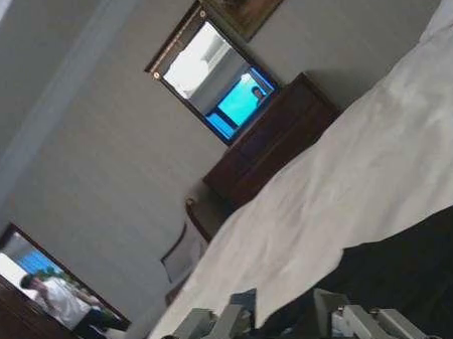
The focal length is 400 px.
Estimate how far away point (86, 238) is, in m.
4.166
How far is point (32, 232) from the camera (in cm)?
423.7
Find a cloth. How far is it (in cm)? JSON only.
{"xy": [69, 309], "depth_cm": 459.5}
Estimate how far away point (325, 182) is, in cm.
82.3
